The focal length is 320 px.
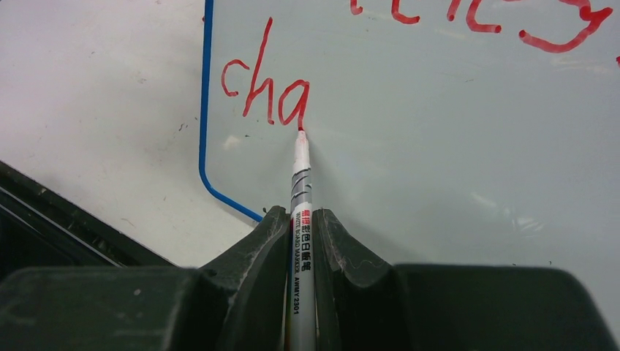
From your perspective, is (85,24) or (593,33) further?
(85,24)

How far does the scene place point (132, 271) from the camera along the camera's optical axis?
32 millimetres

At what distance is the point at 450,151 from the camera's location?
153 mm

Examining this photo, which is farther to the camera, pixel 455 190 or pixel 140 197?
pixel 140 197

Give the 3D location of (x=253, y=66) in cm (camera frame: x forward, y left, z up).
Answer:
(19.1, 3.3, 6.5)

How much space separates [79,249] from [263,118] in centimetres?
20.8

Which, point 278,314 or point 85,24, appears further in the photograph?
point 85,24

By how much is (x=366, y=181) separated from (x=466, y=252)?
0.210 feet

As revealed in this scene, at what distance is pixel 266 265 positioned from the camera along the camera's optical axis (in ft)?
0.258

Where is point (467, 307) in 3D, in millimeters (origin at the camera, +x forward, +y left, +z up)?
(30, -15, -13)

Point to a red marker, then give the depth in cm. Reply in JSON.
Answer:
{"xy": [301, 183], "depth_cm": 15.3}

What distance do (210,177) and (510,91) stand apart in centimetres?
19.9

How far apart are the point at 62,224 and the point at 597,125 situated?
376 millimetres

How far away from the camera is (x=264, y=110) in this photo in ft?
0.651

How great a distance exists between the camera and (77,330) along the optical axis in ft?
0.092

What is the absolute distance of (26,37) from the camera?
39.3 cm

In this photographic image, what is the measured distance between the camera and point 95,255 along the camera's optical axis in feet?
0.875

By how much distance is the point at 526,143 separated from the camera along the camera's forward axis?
0.446 ft
